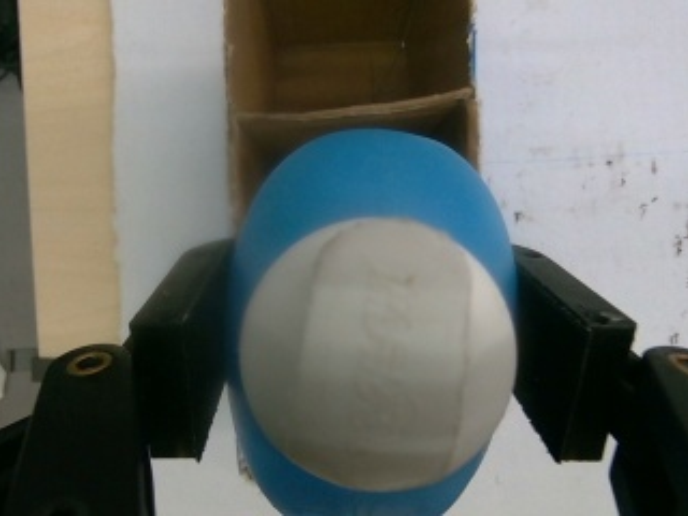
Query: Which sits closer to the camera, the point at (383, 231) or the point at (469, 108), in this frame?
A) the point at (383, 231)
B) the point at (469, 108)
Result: A)
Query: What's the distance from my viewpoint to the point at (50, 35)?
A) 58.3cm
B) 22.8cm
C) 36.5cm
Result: C)
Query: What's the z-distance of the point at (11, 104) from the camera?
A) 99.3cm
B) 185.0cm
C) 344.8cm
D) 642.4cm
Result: A)
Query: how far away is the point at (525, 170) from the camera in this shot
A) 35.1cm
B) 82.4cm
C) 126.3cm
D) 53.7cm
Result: A)
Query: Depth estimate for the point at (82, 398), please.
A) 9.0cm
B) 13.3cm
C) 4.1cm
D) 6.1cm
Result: D)
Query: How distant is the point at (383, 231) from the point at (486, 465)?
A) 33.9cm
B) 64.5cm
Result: A)
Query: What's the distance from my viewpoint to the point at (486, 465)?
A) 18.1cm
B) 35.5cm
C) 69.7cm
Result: B)
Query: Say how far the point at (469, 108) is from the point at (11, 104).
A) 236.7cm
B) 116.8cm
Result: B)
